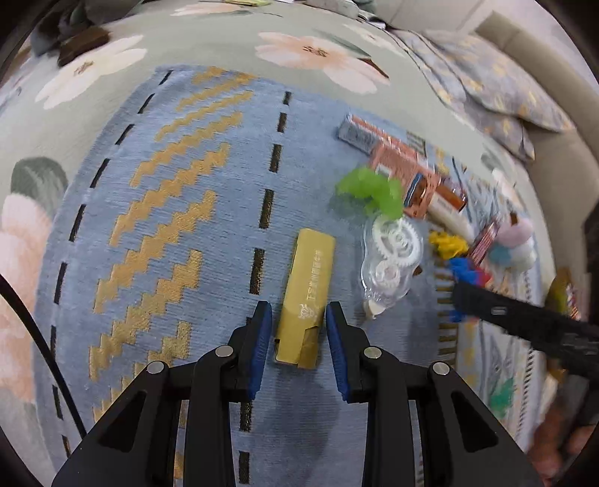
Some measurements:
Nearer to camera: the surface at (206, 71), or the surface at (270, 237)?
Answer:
The surface at (270, 237).
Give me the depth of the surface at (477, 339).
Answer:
16.3 cm.
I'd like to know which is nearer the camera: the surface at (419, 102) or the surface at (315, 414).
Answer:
The surface at (315, 414).
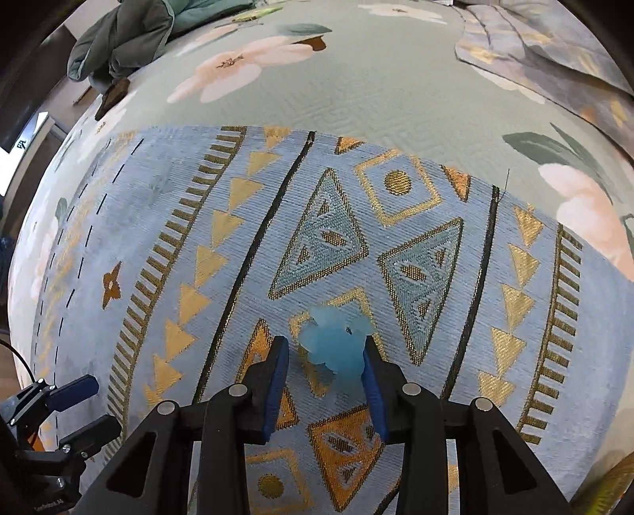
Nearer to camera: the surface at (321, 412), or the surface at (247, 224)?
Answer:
The surface at (321, 412).
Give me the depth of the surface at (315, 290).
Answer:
12.4 cm.
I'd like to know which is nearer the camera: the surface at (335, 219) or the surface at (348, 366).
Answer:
The surface at (348, 366).
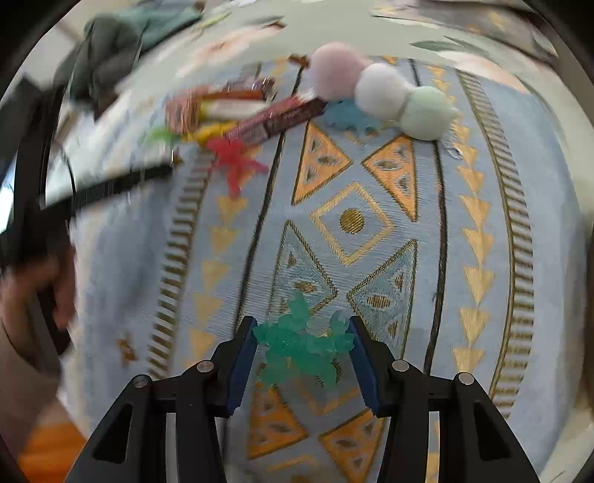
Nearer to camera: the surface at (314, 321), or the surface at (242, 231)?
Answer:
The surface at (314, 321).
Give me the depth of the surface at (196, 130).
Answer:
18.5 cm.
